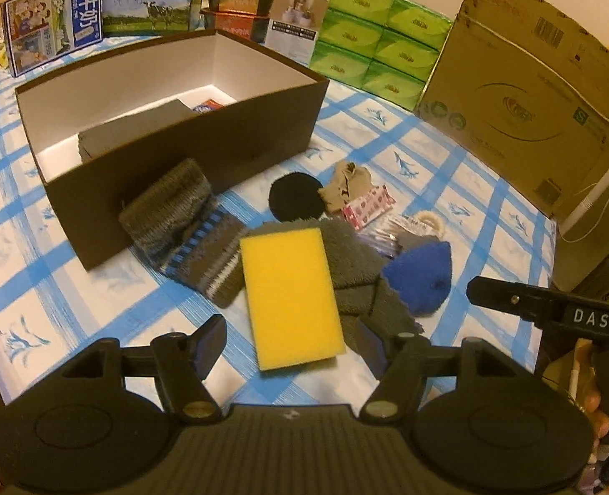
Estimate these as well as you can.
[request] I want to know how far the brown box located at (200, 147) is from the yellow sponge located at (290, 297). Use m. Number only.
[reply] 0.162
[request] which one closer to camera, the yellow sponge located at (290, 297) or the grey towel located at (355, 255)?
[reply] yellow sponge
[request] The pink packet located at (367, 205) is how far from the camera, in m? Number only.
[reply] 0.379
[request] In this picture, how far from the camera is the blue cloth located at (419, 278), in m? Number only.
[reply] 0.284
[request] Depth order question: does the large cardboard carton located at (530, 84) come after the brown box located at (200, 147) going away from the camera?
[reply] Yep.
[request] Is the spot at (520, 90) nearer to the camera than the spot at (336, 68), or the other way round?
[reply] spot at (520, 90)
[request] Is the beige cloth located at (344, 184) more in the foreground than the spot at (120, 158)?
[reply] Nope.
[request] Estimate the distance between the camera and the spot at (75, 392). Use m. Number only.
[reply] 0.054
